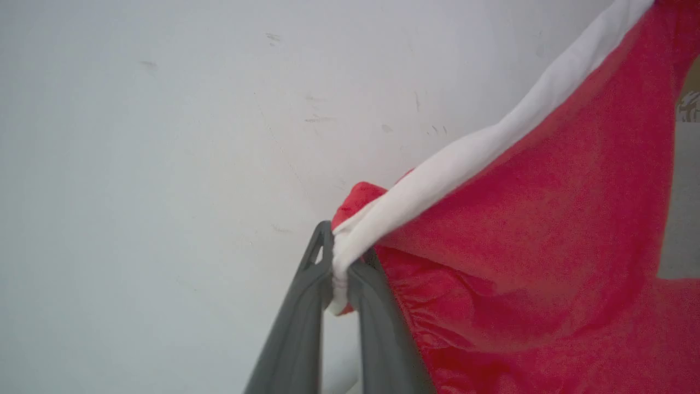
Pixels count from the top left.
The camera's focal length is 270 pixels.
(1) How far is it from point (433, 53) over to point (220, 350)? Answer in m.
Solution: about 0.456 metres
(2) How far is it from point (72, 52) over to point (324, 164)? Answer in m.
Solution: about 0.264 metres
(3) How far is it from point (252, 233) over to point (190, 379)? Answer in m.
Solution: about 0.211 metres
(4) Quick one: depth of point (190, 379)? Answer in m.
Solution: about 0.330 metres
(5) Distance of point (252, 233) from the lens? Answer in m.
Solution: about 0.310 metres
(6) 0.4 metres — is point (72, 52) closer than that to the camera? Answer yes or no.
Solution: yes
